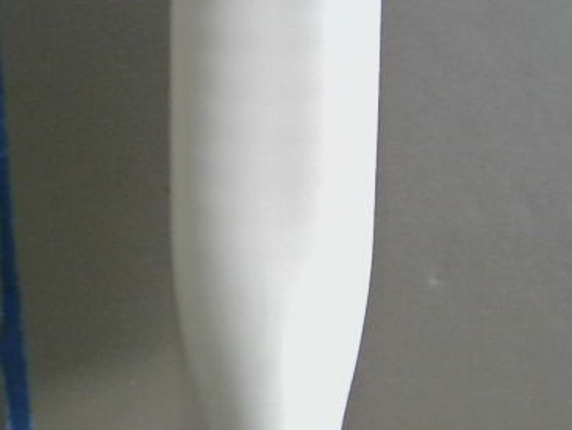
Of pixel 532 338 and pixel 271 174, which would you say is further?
pixel 532 338

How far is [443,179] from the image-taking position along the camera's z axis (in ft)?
0.69

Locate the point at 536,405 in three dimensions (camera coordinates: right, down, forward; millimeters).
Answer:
(71, 54, 219)

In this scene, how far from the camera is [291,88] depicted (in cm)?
10.3

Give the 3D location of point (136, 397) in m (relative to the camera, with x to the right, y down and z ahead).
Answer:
(-0.044, 0.054, 0.214)

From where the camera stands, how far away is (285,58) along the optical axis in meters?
0.10

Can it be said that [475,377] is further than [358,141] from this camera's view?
Yes

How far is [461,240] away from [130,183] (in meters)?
0.10

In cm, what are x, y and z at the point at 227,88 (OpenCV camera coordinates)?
(-0.8, -1.8, 10.3)

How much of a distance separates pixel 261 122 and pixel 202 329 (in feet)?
0.10

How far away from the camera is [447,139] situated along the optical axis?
209mm

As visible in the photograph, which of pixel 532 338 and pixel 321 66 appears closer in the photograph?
pixel 321 66

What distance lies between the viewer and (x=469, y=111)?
0.21 metres

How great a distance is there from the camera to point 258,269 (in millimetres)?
102

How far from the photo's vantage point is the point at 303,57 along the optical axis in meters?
0.10

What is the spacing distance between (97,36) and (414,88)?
9.2 cm

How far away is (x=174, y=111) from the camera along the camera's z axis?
11.1 centimetres

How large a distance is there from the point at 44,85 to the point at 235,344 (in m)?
0.13

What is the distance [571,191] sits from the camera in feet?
0.70

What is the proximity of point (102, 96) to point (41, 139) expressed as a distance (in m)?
0.02

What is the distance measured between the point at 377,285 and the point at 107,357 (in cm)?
8.2
